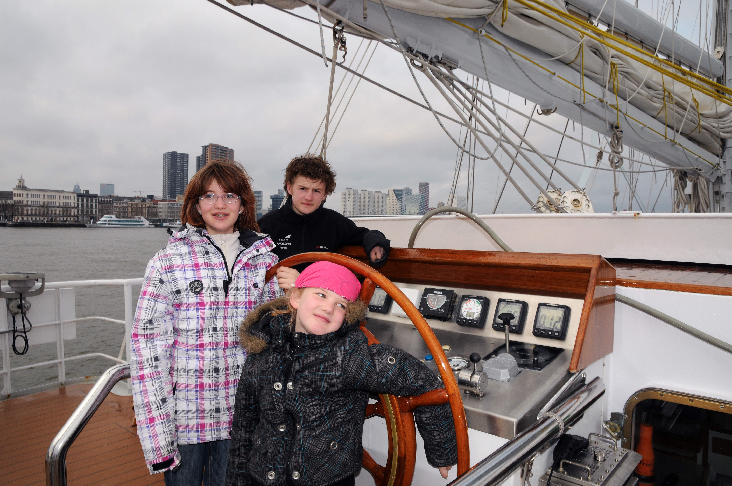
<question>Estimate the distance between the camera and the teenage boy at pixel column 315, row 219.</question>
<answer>194 cm</answer>
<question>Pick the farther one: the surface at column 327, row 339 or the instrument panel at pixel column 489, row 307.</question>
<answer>the instrument panel at pixel column 489, row 307</answer>
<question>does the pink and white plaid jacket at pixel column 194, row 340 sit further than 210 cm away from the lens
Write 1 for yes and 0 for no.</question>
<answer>0</answer>
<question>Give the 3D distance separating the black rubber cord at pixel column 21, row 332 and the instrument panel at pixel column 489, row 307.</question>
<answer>262 cm</answer>
